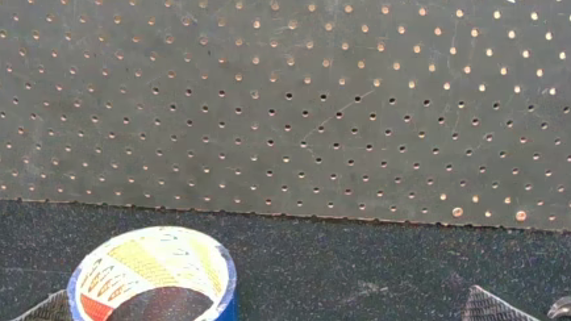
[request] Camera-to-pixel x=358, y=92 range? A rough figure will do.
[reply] 321 millimeters
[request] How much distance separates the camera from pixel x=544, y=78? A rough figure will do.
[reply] 312 millimeters
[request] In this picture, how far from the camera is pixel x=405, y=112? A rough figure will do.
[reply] 326 millimeters
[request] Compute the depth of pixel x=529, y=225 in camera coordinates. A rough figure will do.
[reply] 358 millimeters
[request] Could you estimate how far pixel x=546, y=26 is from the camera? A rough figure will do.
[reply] 299 millimeters
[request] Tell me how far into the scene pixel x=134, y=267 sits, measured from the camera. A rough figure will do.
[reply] 274 millimeters
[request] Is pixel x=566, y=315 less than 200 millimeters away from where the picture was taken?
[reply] no
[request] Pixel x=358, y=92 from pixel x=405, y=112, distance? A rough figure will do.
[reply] 39 millimeters
